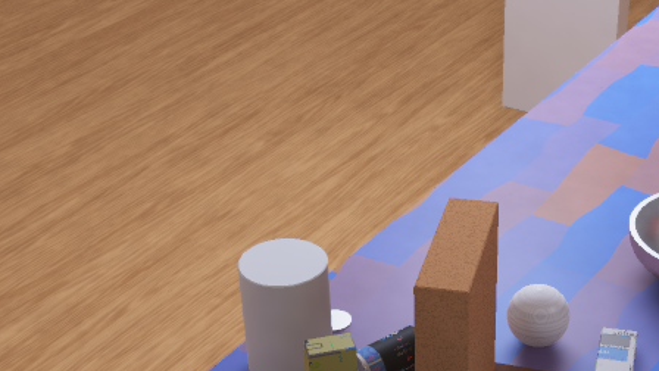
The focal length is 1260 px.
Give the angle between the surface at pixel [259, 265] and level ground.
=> 0°.
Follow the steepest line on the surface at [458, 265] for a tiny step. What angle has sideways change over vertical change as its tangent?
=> 90°.
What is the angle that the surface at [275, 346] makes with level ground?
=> 90°.
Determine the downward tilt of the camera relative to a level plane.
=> 29°.
